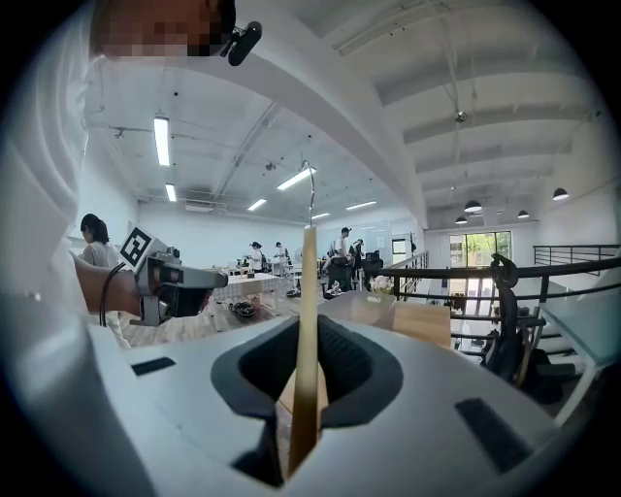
Is the point at (257, 170) farther from the camera than the spot at pixel (374, 310)? Reply YES or NO. Answer: YES
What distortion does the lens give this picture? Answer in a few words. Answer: Strong fisheye curving, with dark corners.
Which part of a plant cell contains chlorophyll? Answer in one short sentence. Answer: Chlorophyll is found in the chloroplasts.
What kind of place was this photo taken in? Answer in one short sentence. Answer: It is a large indoor workspace with white walls and a high white ceiling.
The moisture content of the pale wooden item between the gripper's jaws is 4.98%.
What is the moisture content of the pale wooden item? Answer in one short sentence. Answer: The pale wooden item's moisture content is 4.98%.
Measure how far the spot at pixel (374, 310) and the point at (248, 136) are from each other. Give it in m. Number only. Answer: 3.07
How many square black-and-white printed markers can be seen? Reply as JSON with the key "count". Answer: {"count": 1}
How far does the camera sit from the point at (179, 199), in m? Number only. Answer: 3.69
How far would I have to move to get from the point at (230, 248) to the point at (268, 217) in a straight line, in m? Number only. Answer: 2.00
